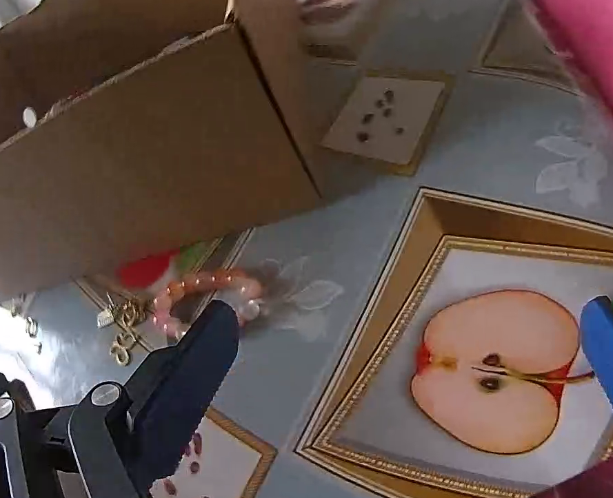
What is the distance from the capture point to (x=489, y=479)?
133 millimetres

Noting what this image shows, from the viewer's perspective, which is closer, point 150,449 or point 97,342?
point 150,449

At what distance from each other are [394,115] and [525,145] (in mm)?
74

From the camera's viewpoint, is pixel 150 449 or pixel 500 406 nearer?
pixel 150 449

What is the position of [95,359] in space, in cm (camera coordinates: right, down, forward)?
(-12.6, 6.7, 22.0)

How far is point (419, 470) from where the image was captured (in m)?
0.145

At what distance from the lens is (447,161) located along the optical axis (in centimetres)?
19.3

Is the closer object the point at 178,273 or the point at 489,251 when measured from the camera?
the point at 489,251

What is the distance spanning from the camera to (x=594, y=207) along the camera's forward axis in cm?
15.2

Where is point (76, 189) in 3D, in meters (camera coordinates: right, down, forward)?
(-0.107, -0.022, 0.174)

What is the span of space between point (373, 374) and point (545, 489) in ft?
0.274

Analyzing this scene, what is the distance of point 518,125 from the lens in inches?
7.22

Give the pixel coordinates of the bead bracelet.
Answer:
[208,296]

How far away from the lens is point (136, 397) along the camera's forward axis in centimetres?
7.8

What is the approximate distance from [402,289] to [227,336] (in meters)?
0.091

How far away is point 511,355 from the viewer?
0.483ft

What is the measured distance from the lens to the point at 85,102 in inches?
5.19

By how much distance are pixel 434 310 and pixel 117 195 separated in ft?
0.486
